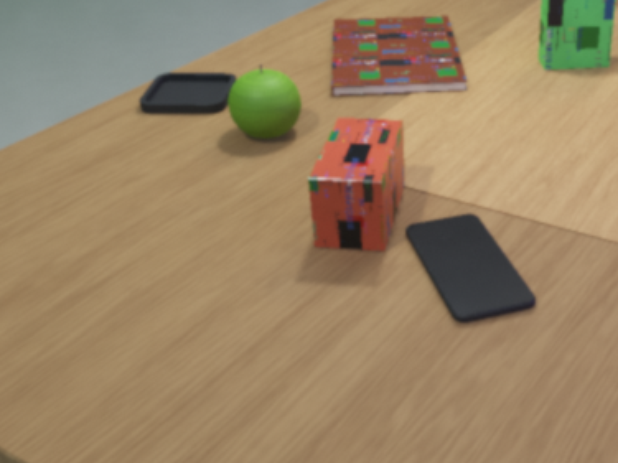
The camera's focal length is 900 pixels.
1. Can you measure the point at (203, 79) to the book at (396, 56) in inches?
Approximately 9.8 in.
2. The book at (396, 56) is how far from the camera in inches?
46.6 in.
3. Identify whichever of the point at (363, 32) and the point at (248, 98) lies farther from the camera.
Looks like the point at (363, 32).
